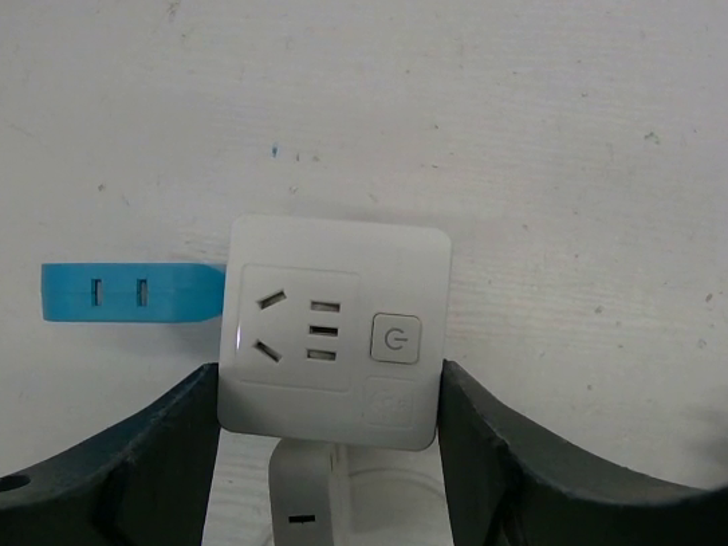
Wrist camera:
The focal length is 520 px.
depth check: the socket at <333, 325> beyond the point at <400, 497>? No.
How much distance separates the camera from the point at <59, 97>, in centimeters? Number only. 23.5
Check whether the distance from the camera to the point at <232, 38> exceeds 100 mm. Yes.
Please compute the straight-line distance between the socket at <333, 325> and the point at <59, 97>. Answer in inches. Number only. 7.5
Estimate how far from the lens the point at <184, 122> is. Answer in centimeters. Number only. 23.0
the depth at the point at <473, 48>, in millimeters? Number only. 229
